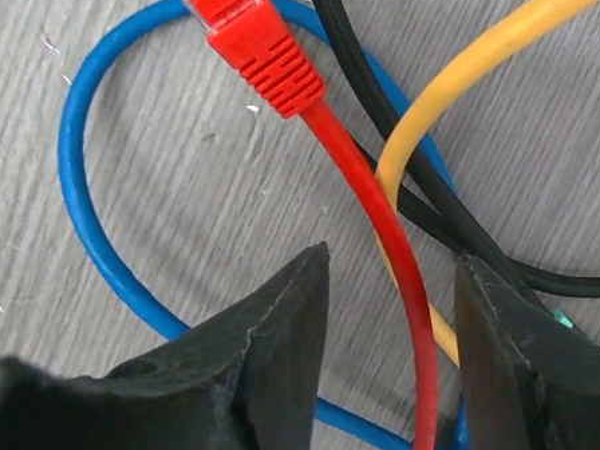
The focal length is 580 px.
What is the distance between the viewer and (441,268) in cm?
18.3

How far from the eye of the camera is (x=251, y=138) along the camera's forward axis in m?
0.172

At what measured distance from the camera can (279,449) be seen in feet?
0.309

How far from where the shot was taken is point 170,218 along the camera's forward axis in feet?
0.587

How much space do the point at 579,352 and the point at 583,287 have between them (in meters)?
0.108

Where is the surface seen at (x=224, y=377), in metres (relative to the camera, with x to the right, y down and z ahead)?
(-0.009, 0.018, 0.072)

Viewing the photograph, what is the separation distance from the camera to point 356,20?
162 millimetres

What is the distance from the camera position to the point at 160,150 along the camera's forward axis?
6.82 inches

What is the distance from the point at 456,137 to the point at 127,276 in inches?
3.93

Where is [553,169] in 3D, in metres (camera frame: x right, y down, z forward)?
(0.081, -0.018, 0.174)

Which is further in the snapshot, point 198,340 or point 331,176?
point 331,176

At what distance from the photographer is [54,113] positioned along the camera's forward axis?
17.1 centimetres

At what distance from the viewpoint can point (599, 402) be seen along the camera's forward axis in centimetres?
4.1

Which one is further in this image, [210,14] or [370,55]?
[370,55]

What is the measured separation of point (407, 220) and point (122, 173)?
8.5 cm

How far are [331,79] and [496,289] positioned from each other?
8.5 centimetres

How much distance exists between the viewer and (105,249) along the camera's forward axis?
15.5cm

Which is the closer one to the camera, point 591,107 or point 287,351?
point 287,351

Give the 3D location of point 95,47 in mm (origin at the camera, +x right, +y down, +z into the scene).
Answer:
(-50, -45, 153)

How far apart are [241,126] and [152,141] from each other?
0.025 m
